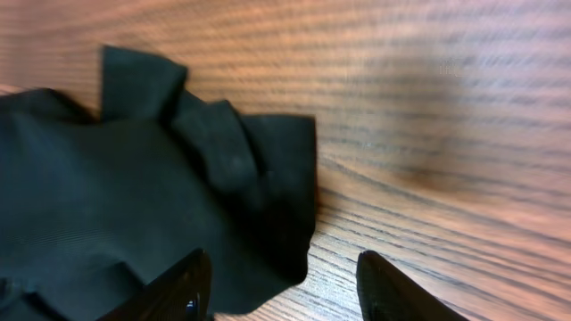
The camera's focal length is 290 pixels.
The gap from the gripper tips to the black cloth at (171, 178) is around 7.3 cm.
